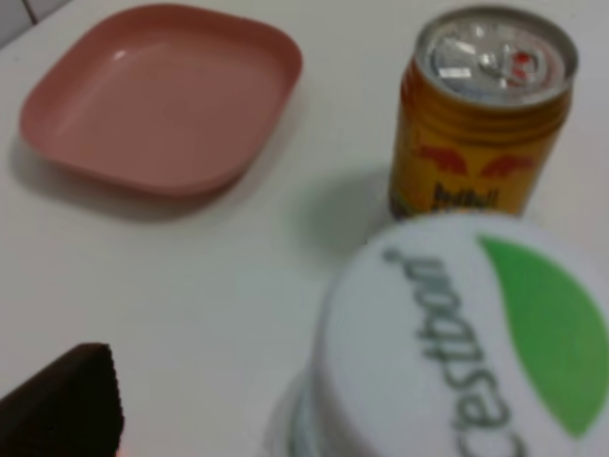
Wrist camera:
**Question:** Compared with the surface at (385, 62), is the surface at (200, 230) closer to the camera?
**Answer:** yes

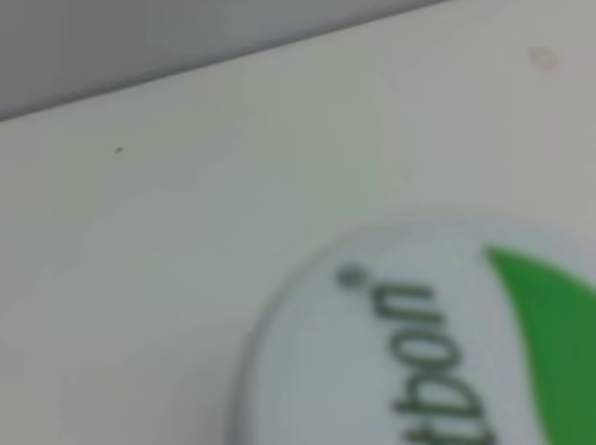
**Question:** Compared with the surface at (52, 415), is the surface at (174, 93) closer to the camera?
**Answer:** no

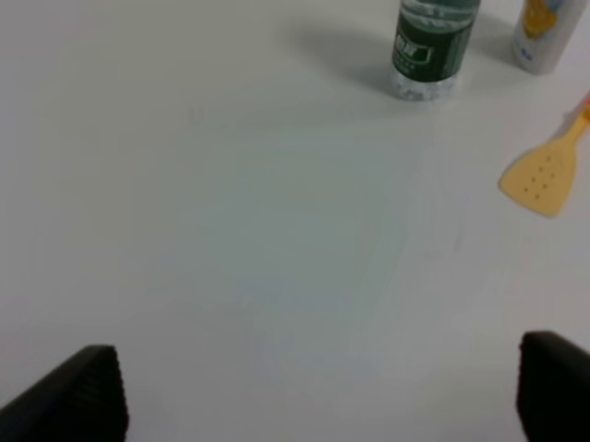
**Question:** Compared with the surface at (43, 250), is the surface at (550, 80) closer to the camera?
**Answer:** no

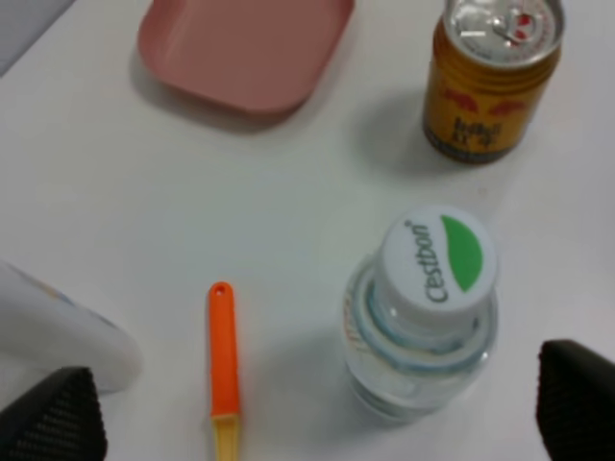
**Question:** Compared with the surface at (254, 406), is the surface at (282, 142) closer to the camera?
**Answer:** no

